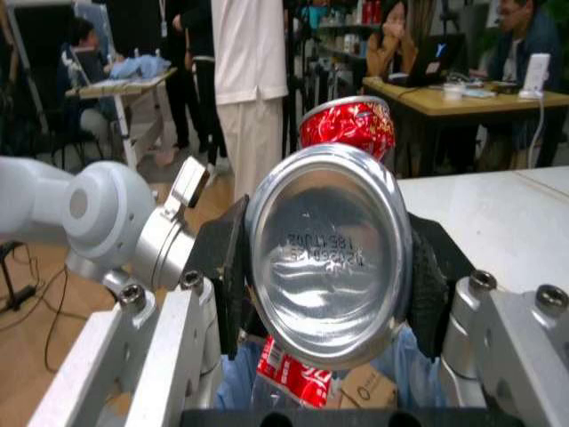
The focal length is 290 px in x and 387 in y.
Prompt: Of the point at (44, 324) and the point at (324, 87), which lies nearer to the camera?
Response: The point at (44, 324).

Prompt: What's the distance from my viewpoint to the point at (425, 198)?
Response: 0.66 m.

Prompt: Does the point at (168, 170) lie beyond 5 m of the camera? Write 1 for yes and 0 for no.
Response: 0

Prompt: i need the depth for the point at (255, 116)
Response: 1.14 m.

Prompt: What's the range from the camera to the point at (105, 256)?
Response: 0.31 m.

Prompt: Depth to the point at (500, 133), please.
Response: 2.19 m.

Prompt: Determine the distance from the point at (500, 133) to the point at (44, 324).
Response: 3.17 m.

